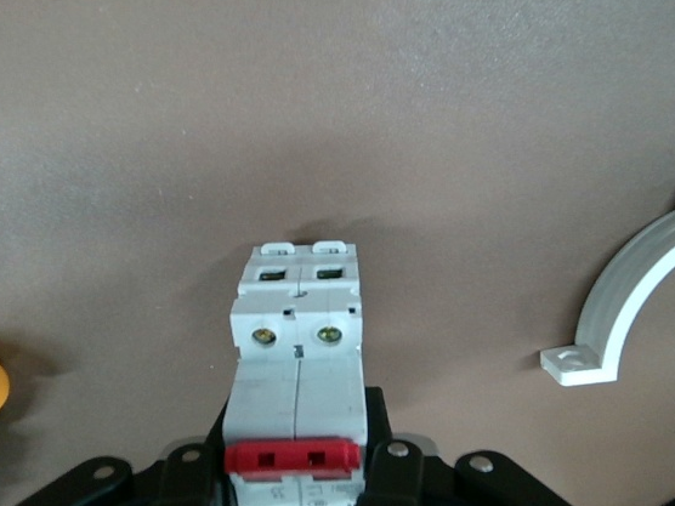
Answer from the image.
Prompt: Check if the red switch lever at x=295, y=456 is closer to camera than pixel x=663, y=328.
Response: Yes

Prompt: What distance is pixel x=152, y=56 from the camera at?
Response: 15.9 cm

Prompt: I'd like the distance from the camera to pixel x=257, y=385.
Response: 12.5 cm

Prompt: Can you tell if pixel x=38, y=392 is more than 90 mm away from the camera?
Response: Yes

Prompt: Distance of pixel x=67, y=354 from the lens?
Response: 19.0 cm

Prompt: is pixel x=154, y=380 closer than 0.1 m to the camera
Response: No

